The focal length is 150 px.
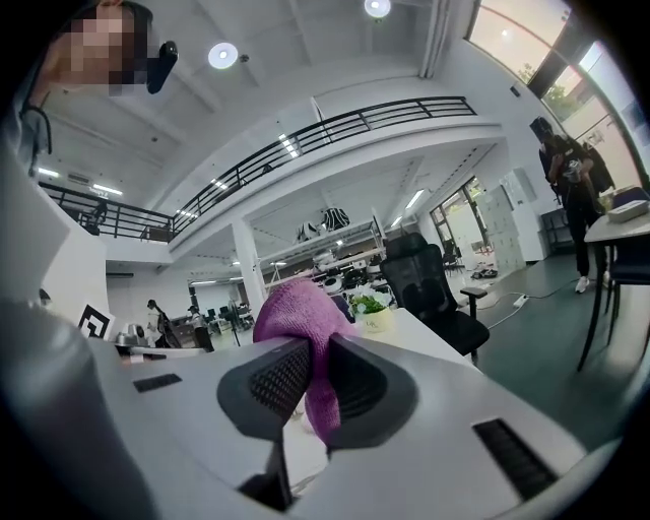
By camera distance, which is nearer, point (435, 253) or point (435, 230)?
point (435, 253)

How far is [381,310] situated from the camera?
0.548 meters

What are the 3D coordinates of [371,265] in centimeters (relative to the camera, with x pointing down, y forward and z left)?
(10.8, 209.6, -67.5)

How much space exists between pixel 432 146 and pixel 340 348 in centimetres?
288.4

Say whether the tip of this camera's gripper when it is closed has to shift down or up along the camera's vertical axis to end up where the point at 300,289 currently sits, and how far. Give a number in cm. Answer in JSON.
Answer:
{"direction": "up", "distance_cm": 2.9}

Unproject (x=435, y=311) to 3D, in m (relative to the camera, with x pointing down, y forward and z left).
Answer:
(0.427, 1.029, -0.894)

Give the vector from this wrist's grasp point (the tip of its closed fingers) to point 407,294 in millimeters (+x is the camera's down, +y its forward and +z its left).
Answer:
(237, 1016, -686)

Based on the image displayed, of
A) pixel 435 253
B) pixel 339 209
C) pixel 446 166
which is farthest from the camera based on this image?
pixel 446 166

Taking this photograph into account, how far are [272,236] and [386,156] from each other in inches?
130.86

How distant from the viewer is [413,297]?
1.102m

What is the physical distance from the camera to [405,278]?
3.765ft

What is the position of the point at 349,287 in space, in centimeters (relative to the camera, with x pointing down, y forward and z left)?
(43.2, 215.9, -38.3)

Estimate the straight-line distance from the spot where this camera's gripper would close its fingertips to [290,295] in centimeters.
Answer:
3.1

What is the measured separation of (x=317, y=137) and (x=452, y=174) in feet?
12.388

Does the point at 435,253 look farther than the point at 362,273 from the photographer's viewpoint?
No

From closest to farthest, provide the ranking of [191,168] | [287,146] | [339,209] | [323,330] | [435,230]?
1. [323,330]
2. [339,209]
3. [287,146]
4. [191,168]
5. [435,230]

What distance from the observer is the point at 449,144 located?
5.494ft

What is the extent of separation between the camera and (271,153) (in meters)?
2.542

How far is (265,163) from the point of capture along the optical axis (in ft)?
8.751

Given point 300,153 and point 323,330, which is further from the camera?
point 300,153

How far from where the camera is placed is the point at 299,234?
234.6cm

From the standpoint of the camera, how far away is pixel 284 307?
105mm

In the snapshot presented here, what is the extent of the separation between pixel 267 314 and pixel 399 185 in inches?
166.80

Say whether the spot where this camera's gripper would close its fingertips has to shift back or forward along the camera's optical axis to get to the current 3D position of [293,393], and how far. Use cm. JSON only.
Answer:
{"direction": "back", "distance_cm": 3.4}

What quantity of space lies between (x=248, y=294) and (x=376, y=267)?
198.0 cm

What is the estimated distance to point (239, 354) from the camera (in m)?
0.062

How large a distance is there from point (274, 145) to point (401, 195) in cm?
329.1
